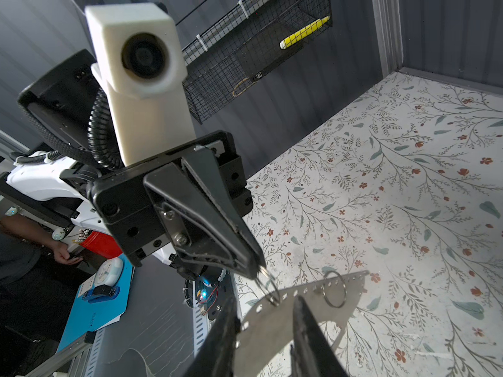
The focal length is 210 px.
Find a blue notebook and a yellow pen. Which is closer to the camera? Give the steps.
Blue notebook: at (90, 316), depth ~ 71.5 cm
Yellow pen: at (315, 24), depth ~ 45.6 cm
Comparison: 45.6 < 71.5
Closer: yellow pen
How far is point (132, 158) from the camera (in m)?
0.139
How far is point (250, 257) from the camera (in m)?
0.098
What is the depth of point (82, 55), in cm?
15.3
